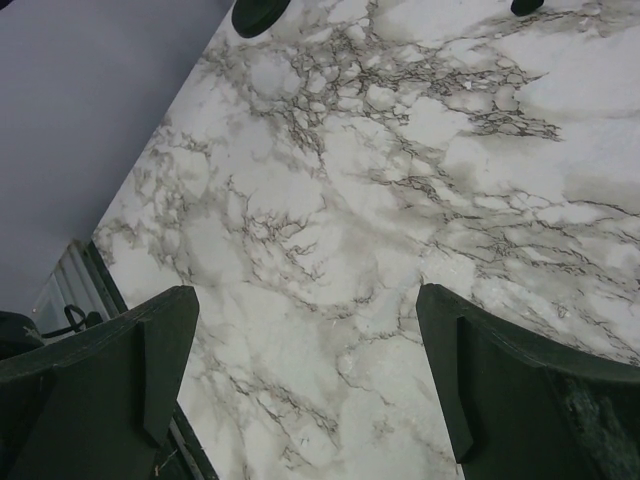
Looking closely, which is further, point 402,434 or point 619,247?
point 402,434

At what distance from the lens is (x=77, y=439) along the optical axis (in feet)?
0.25

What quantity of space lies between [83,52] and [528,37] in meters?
0.58

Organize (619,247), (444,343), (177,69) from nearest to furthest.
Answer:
1. (444,343)
2. (619,247)
3. (177,69)

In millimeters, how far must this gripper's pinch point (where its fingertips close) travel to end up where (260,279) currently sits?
246

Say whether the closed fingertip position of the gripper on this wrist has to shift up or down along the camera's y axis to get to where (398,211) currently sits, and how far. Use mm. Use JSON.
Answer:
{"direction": "up", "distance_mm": 45}

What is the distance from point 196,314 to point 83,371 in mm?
71

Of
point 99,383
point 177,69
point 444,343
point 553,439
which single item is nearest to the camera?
point 553,439

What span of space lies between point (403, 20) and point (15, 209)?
61.3cm

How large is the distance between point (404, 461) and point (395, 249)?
150mm

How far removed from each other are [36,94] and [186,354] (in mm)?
598

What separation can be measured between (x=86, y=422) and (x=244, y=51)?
22.04 inches

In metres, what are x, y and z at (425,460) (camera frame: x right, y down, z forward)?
(0.066, 0.141, 0.251)

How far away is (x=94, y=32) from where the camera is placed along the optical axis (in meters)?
0.56

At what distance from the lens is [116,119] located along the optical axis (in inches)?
24.46

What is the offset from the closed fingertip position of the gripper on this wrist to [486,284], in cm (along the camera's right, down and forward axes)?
(11.7, 0.9, 11.5)

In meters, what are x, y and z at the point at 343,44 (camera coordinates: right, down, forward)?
(0.023, -0.217, 0.429)

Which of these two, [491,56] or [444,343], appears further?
[491,56]

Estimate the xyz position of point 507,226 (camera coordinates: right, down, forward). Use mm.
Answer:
(127, -11, 268)

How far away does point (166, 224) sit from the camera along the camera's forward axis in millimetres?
520

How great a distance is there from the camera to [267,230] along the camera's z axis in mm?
404

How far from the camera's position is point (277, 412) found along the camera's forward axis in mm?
327

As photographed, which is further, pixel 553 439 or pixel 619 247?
pixel 619 247

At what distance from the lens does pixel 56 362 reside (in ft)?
0.25

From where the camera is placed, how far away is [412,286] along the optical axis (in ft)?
0.97

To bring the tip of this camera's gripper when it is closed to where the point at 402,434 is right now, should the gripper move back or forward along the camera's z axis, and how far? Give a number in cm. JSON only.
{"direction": "forward", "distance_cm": 11.6}

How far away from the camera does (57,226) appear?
0.64m
